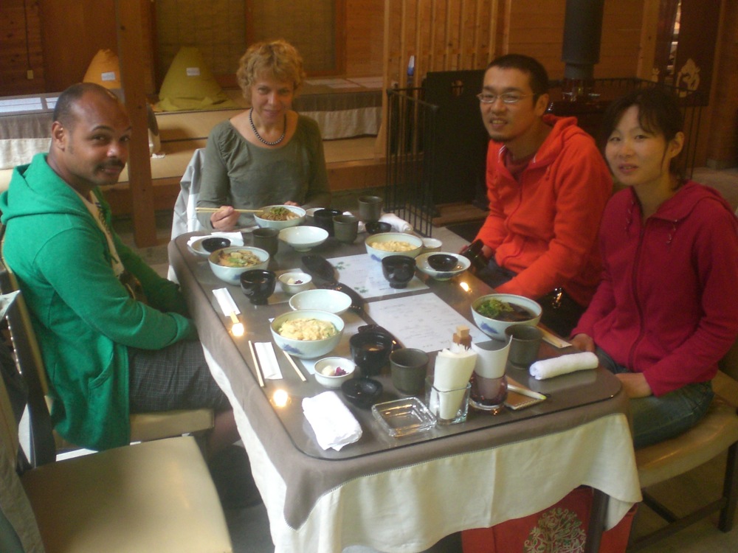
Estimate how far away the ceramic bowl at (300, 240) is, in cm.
231.8
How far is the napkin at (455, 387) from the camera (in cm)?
148.2
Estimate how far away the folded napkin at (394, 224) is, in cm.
250.3
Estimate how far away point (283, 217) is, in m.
2.413
